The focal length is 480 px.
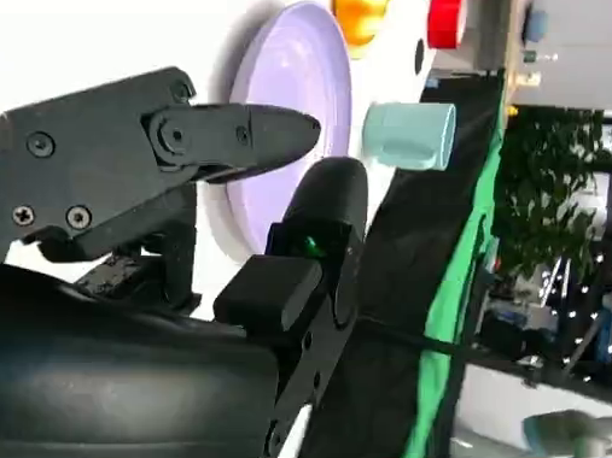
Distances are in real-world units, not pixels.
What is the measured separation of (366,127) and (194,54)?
33.4 centimetres

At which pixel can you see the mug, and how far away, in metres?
(412, 134), 0.549 metres

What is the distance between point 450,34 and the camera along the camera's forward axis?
2.552ft

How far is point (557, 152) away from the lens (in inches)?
149.90

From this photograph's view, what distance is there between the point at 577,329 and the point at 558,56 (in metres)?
3.984

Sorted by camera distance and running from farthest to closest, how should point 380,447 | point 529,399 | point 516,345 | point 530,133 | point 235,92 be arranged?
1. point 530,133
2. point 516,345
3. point 529,399
4. point 380,447
5. point 235,92

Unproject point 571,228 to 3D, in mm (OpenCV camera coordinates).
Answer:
(2174, -2, 3958)

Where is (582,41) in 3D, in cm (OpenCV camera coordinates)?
(120.8, -82.3, 214.4)

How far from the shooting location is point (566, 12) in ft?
6.757

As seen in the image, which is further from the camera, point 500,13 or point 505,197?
point 505,197

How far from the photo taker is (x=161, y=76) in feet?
0.272

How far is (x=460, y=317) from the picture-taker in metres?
1.185

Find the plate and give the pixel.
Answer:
[298,106]

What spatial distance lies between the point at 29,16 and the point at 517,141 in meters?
4.099

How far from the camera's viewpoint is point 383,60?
1.954 feet

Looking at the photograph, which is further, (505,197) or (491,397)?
(505,197)

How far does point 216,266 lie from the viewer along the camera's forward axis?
0.331 meters

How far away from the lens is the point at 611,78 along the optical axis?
226.4cm

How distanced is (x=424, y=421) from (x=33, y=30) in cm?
91.7
